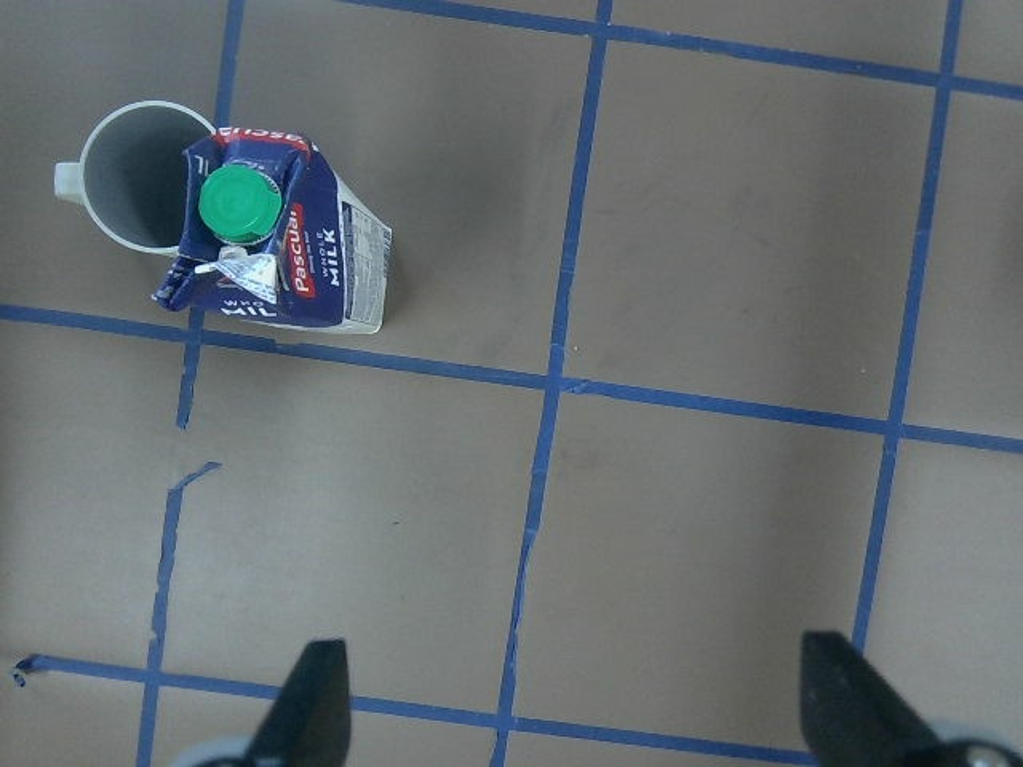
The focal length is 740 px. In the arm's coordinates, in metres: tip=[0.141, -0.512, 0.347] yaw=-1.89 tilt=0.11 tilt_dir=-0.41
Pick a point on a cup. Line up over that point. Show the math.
Cup: pixel (130, 176)
Spot straight below the gripper: (530, 474)
Gap right in the image ≈ -0.239 m
Gap up in the image ≈ 0.190 m
Image right, in the arm's axes = (cos(yaw), sin(yaw)) = (cos(-1.89), sin(-1.89)) = (-0.314, -0.949)
Image up, in the arm's axes = (-sin(yaw), cos(yaw)) = (0.949, -0.314)
Move = gap right × image right + gap up × image up = -0.239 × (-0.314, -0.949) + 0.190 × (0.949, -0.314) = (0.255, 0.167) m
New position = tip + move = (0.141, -0.512) + (0.255, 0.167) = (0.396, -0.345) m
Distance to move = √(0.255² + 0.167²) = 0.305 m
Lined up before moving (within 0.02 m)? 0.305 ≥ 0.02, so no
